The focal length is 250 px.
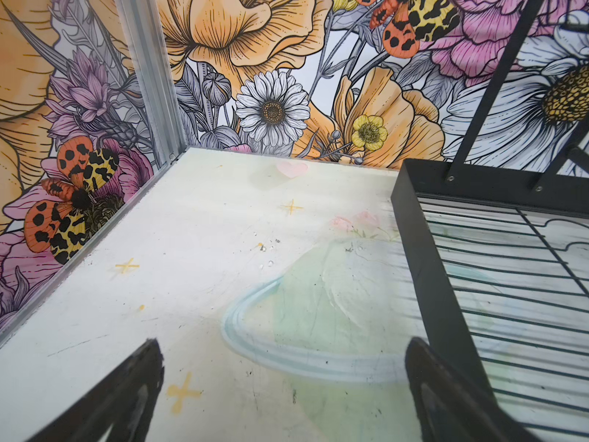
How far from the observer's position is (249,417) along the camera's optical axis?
0.170 metres

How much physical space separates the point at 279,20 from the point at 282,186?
219 mm

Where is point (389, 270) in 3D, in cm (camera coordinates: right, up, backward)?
(9.9, -4.8, -26.5)

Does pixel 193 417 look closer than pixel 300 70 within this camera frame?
Yes

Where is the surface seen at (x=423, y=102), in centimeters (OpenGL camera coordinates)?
(19.8, 17.1, -38.5)

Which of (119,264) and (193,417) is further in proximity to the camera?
(119,264)

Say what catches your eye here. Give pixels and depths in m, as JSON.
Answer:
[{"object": "rack", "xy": [434, 275], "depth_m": 0.194}]

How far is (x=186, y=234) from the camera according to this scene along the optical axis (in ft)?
0.936

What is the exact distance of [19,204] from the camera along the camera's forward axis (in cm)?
23.9

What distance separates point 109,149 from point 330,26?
0.352 meters

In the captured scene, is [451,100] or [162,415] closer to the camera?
[162,415]

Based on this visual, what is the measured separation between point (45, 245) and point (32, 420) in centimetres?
18.5

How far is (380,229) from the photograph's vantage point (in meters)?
0.311

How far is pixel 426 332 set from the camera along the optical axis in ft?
0.690

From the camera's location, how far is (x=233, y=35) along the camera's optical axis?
1.188 feet

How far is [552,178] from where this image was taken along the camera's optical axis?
293 mm

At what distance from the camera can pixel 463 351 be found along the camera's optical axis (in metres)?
0.150

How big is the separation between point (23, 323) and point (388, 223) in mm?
374
